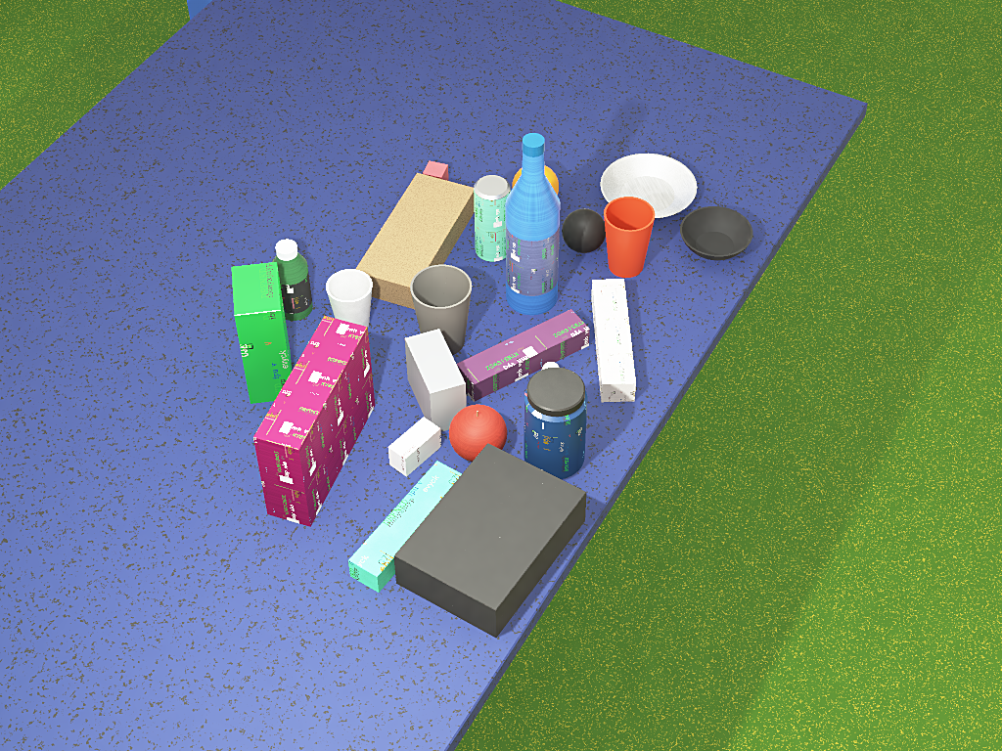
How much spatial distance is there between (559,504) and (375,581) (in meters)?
0.253

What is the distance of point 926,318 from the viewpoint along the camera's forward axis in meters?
3.590

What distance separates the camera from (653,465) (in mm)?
3331

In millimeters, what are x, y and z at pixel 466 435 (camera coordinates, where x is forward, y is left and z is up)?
(2234, 46, -80)

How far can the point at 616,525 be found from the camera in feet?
10.615

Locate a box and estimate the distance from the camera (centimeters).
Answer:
[490, 539], 212.1 centimeters

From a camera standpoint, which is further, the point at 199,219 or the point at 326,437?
the point at 199,219

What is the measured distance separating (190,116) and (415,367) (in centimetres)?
73.5

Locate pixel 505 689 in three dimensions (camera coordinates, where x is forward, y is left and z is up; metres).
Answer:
(2.999, -0.008, -0.559)

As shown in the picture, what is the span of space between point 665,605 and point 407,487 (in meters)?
0.998

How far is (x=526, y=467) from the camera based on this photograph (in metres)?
2.196

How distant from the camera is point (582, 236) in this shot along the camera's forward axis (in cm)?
250.0

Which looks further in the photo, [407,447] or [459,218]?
[459,218]

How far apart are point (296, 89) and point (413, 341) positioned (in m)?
0.693

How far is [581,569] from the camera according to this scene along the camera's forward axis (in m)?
3.169

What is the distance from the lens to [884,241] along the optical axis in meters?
3.747

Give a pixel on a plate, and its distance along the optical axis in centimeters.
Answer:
[651, 182], 264.5 centimeters

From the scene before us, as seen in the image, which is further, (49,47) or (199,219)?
(49,47)

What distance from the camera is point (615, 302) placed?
7.954 ft
